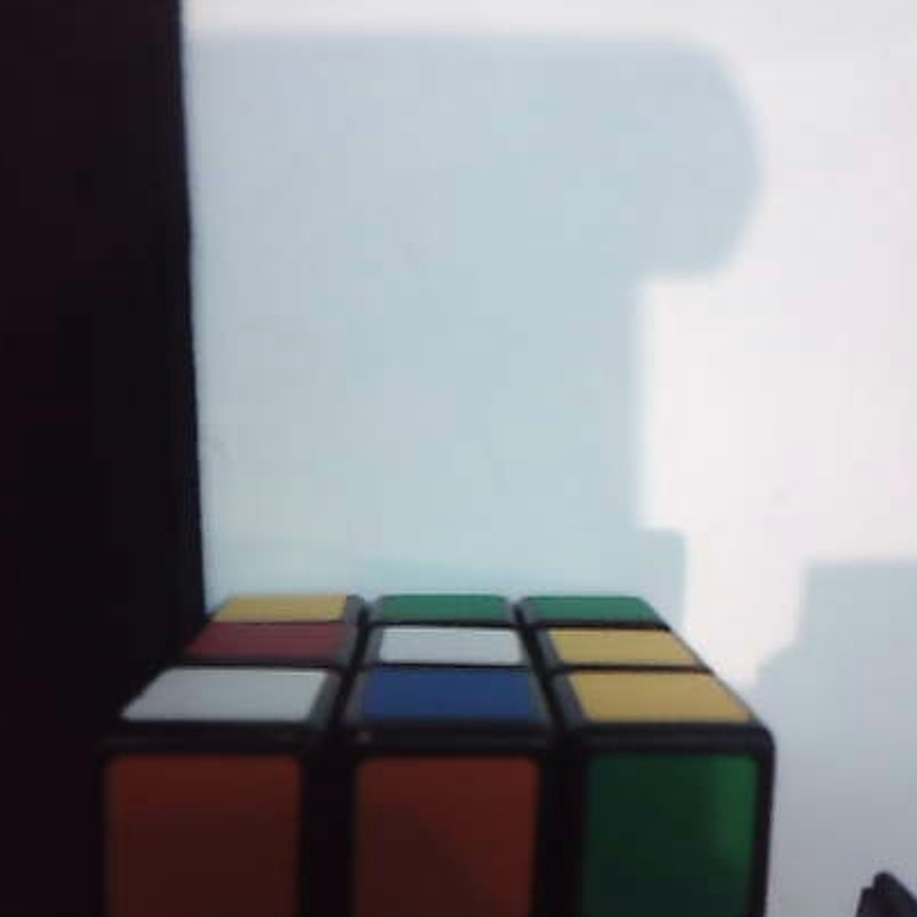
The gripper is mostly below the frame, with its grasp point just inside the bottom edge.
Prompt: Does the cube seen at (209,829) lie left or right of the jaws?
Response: Compared with the jaws, the cube seen at (209,829) is off to the left.

